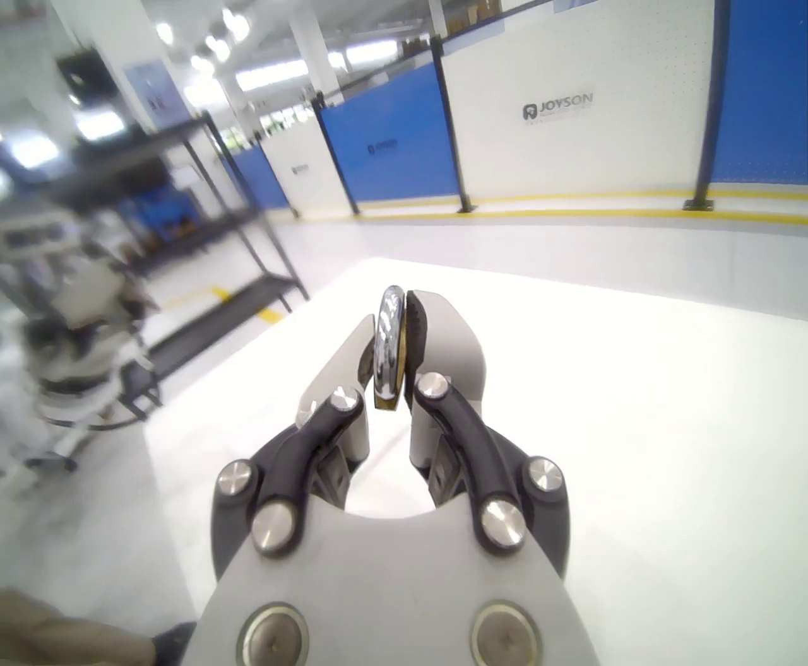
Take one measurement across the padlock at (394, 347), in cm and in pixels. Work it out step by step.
Physical size ≈ 1.2 cm
Edge pixels: (374, 346), (406, 348)
Apparent size = √((406 - 374)² + (348 - 346)²) = 32 px
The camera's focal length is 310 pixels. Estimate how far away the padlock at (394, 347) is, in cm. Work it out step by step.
Depth = focal length · physical size / apparent size = 310 · 1.2 / 32 = 11.6 cm
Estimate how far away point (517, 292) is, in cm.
49.1
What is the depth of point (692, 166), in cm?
147.2
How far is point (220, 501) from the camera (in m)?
0.064
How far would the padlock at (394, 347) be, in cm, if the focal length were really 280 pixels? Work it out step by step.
Depth = focal length · physical size / apparent size = 280 · 1.2 / 32 = 10.5 cm
